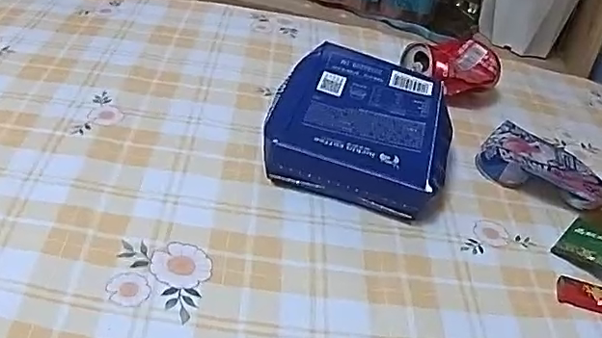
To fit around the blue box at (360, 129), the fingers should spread 14.2cm.
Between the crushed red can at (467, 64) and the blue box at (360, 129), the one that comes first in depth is the blue box.
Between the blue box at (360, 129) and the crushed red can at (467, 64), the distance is 22.4cm.
